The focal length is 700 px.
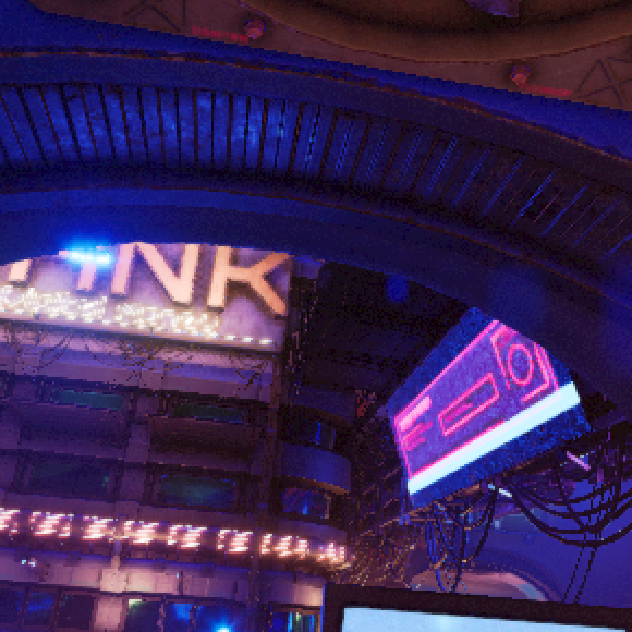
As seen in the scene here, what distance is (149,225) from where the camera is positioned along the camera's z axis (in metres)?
10.3

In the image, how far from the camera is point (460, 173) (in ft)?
24.8

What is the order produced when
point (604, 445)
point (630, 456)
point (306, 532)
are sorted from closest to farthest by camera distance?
point (604, 445), point (630, 456), point (306, 532)

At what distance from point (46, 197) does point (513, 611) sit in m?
9.38

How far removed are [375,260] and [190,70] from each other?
17.5 feet

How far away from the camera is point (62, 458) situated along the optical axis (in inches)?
1119

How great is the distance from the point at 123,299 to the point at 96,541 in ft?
31.1

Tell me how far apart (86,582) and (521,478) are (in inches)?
656

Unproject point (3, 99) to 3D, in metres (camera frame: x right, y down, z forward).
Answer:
(-2.99, -2.10, 6.65)

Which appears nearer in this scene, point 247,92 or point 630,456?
point 247,92

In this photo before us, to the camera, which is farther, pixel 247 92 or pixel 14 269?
pixel 14 269

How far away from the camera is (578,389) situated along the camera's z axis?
51.5 ft

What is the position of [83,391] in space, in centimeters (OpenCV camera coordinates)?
(-971, 307, 2970)

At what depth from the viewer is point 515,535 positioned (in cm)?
5112

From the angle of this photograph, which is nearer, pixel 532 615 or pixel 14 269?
pixel 532 615

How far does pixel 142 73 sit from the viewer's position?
6.14 m

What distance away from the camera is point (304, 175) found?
26.6 feet

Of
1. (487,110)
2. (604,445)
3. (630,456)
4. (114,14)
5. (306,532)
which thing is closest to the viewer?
(114,14)

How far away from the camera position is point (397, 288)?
20719mm

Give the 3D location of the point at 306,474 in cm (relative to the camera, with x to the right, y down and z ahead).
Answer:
(-36, 645, 2925)

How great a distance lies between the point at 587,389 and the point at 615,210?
8.89 metres

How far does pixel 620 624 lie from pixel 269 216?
8716 mm

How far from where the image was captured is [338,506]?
3150 cm
